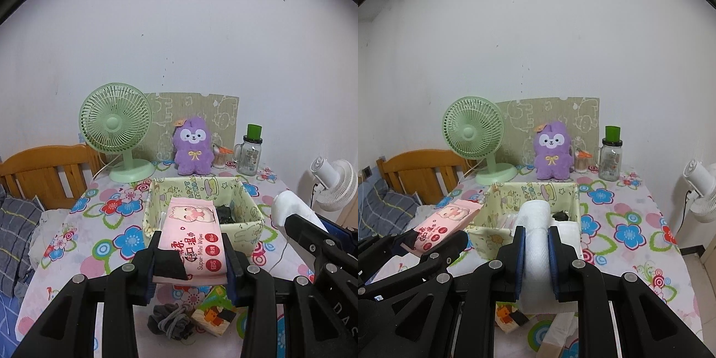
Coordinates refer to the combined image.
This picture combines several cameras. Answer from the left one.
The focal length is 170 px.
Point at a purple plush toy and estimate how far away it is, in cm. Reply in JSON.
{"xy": [194, 150], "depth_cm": 57.3}
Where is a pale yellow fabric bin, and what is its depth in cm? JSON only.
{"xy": [245, 227], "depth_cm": 25.3}
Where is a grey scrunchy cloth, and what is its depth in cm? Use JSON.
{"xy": [171, 321], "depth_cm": 17.7}
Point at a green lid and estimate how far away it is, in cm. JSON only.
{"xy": [254, 132], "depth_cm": 53.5}
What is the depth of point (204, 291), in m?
0.25
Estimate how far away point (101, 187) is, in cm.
52.0
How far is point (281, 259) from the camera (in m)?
0.30
